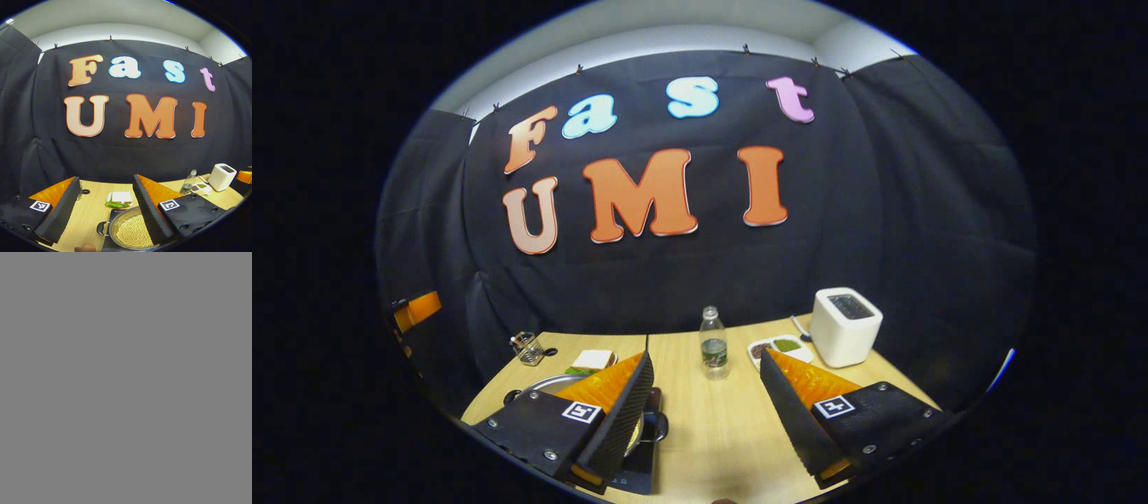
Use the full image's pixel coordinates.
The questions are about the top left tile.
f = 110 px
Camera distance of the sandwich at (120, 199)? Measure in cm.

The sandwich at (120, 199) sits about 44.4 centimetres away.

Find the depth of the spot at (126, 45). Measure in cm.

71.5 centimetres.

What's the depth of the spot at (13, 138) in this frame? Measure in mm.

Roughly 377 millimetres from the viewpoint.

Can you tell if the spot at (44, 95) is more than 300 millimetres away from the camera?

Yep.

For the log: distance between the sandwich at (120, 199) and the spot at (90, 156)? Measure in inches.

Estimated: 14.8 inches.

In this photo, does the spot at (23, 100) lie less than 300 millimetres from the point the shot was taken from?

Nope.

